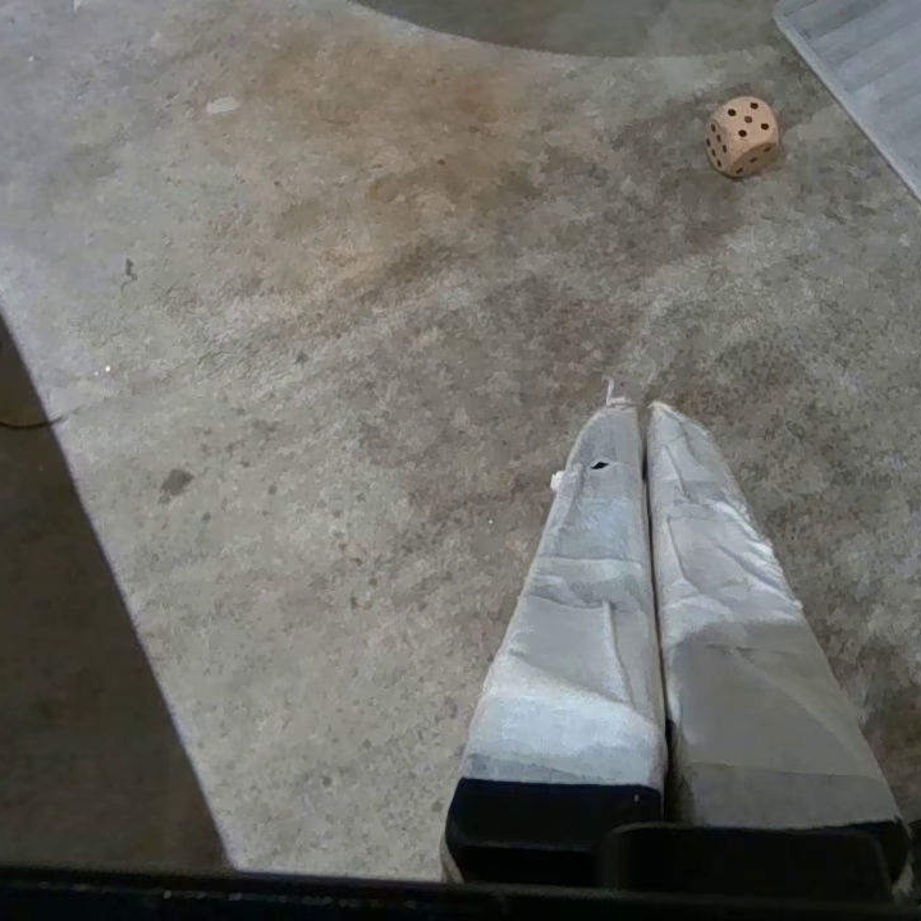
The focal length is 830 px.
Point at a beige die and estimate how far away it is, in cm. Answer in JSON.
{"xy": [741, 136], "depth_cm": 71.5}
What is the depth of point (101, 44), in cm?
74.6
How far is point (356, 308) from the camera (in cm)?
70.0
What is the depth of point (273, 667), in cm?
62.6
